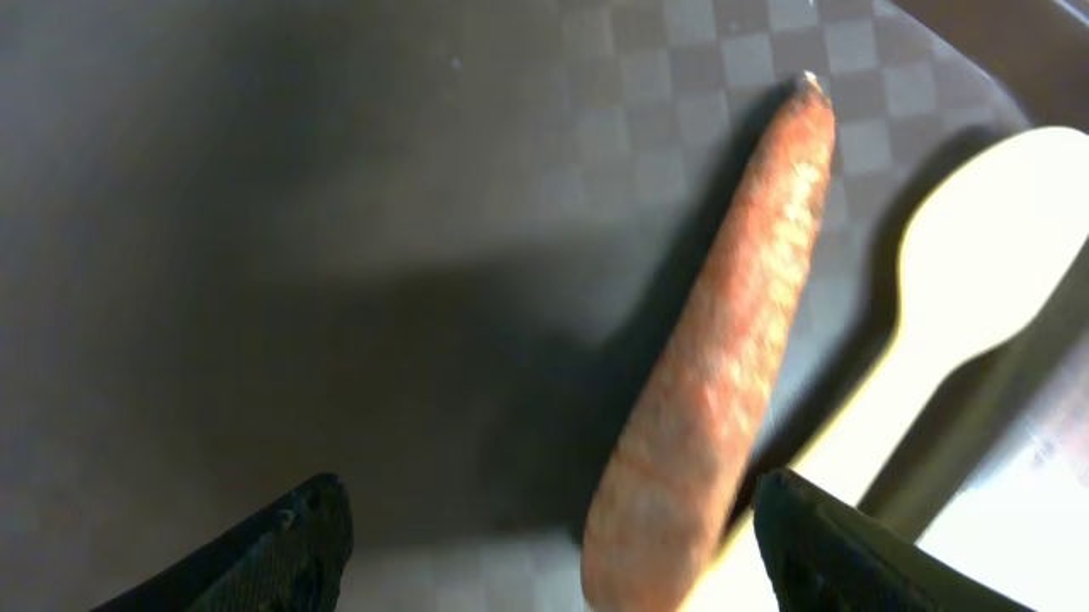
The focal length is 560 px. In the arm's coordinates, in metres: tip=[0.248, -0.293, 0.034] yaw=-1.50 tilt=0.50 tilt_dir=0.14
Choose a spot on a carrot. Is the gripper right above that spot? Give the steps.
Carrot: pixel (667, 490)
Spot straight below the gripper: (552, 448)
Gap right in the image: about 0.025 m
Gap up in the image: about -0.004 m
Image right, in the arm's axes = (cos(yaw), sin(yaw)) = (cos(-1.50), sin(-1.50)) = (0.071, -0.997)
Image up, in the arm's axes = (-sin(yaw), cos(yaw)) = (0.997, 0.071)
Move = gap right * image right + gap up * image up = 0.025 * (0.071, -0.997) + (-0.004) * (0.997, 0.071) = (-0.002, -0.025) m
Goal = tip + move = (0.248, -0.293) + (-0.002, -0.025) = (0.246, -0.318) m
Length of the move = sqrt((-0.002)^2 + (-0.025)^2) = 0.025 m
Lined up (within 0.02 m)? 0.025 >= 0.02, so no
